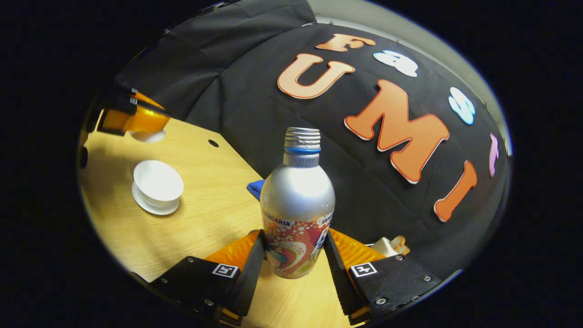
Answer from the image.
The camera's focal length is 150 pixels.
Which is nearer in depth, the spot at pixel (x=365, y=236) or the spot at pixel (x=297, y=67)?
Answer: Comparing the spot at pixel (x=365, y=236) with the spot at pixel (x=297, y=67), the nearer to the camera is the spot at pixel (x=365, y=236).
please estimate depth for the spot at pixel (x=194, y=82)
Answer: The camera sees the spot at pixel (x=194, y=82) at a depth of 50 centimeters.
how far away is the spot at pixel (x=309, y=239) from the camera in this shot
Answer: The distance between the lens and the spot at pixel (x=309, y=239) is 10 centimeters.
What is the distance between the camera and the spot at pixel (x=316, y=78)?
Answer: From the lens, the spot at pixel (x=316, y=78) is about 51 centimeters away.
Tell me the distance from the camera to the spot at pixel (x=399, y=142).
Answer: Relative to the camera, the spot at pixel (x=399, y=142) sits at a depth of 39 centimeters.
